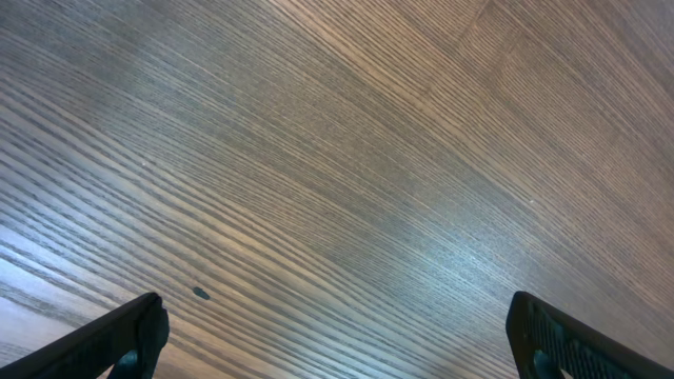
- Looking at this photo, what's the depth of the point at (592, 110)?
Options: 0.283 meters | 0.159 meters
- 0.283 meters
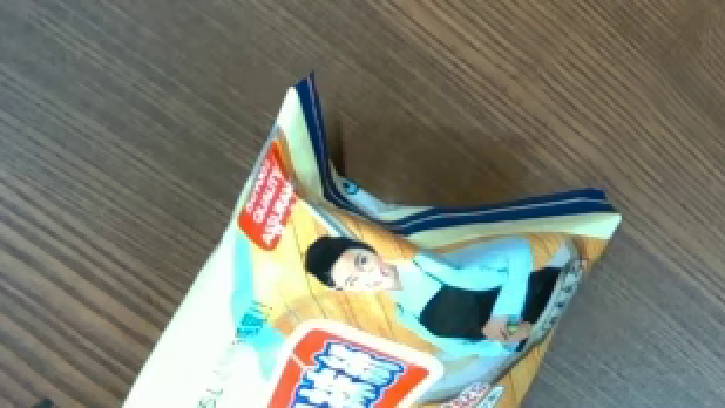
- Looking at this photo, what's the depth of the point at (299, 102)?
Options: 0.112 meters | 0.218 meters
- 0.218 meters
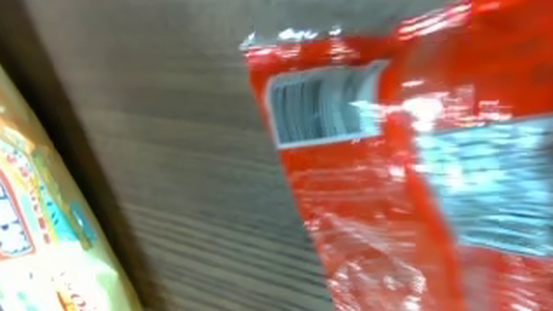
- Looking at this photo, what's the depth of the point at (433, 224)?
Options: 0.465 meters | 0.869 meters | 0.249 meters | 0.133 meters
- 0.133 meters
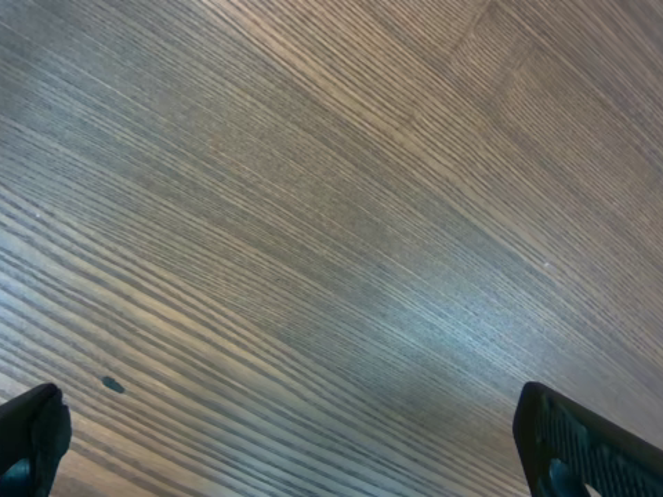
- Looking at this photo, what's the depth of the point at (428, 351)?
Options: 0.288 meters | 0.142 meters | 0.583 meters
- 0.288 meters
